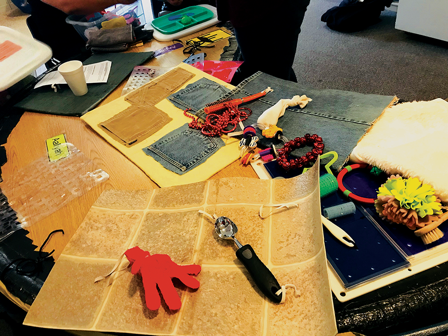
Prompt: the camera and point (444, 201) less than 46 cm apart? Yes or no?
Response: No.

